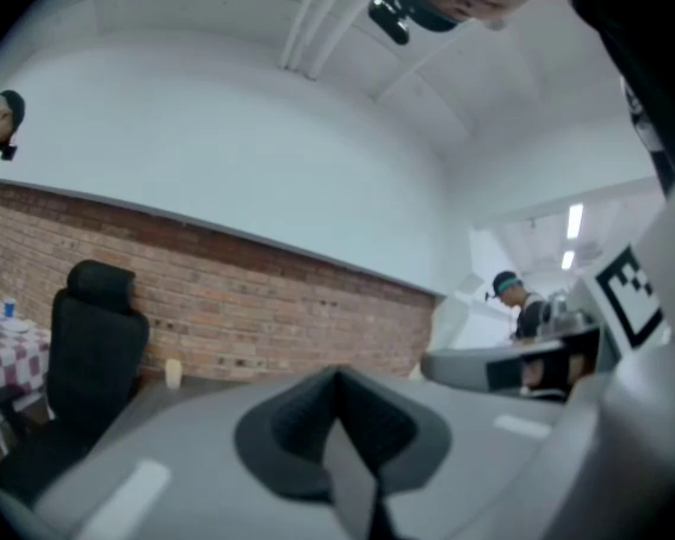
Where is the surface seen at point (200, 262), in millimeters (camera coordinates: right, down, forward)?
(-595, -36, 674)

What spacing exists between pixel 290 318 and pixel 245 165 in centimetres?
75.5

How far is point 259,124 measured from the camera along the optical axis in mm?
746

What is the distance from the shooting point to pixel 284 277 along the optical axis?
860 mm

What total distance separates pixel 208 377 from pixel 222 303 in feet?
1.119

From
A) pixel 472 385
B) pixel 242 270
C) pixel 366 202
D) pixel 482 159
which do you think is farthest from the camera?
pixel 482 159

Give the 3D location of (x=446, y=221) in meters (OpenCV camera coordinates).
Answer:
(1.059, -0.482, 1.579)

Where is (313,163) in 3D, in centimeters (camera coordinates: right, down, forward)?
(-12.8, -56.7, 88.0)

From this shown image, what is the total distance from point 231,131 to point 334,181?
0.584 metres

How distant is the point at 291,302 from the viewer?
2.825 ft

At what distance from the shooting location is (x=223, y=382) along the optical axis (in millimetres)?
614

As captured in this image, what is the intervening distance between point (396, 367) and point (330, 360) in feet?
1.858

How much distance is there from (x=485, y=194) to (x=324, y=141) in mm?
1529

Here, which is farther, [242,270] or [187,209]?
[242,270]

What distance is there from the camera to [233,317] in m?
0.714

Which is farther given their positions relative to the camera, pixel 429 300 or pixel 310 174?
pixel 429 300

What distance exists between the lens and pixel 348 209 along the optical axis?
95.4 centimetres

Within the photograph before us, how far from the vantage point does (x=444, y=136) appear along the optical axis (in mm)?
1573

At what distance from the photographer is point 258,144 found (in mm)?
735

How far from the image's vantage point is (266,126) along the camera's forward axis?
30.13 inches

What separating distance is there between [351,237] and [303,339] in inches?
22.78

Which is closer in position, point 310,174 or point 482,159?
point 310,174

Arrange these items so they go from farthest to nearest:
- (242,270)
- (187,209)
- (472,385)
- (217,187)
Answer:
(242,270)
(217,187)
(187,209)
(472,385)
